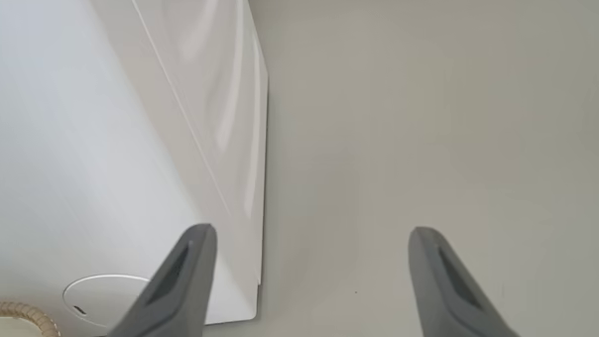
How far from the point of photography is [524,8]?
0.755 m

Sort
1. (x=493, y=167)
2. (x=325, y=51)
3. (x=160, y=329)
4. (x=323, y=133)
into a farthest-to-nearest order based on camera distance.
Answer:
1. (x=325, y=51)
2. (x=323, y=133)
3. (x=493, y=167)
4. (x=160, y=329)

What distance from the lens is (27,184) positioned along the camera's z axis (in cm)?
31.2

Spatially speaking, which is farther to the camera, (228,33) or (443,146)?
(443,146)

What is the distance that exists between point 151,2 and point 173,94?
0.183 feet

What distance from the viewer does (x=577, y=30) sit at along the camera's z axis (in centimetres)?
69.3

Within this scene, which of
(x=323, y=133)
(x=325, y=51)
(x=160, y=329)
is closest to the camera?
(x=160, y=329)

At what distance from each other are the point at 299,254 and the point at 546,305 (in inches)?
9.30

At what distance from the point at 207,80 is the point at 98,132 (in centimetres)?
12.0

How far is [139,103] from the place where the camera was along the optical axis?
266mm

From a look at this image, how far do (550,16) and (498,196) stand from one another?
369 mm

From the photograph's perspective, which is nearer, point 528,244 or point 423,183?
point 528,244

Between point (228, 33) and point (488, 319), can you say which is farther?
point (228, 33)

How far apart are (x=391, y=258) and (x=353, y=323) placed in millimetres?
78

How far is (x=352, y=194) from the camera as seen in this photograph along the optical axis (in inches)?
22.22

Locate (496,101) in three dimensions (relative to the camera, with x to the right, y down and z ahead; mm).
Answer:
(249, -84, 623)

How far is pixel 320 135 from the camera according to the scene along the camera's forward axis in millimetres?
642

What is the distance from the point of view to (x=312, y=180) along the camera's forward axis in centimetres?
58.8

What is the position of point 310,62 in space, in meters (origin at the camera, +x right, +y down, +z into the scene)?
(0.017, -0.163, 0.763)

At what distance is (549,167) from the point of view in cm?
53.7

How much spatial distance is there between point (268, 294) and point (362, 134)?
24.3cm

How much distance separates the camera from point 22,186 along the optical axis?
31.4 cm

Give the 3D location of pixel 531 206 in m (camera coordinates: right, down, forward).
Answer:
(0.237, 0.040, 0.507)
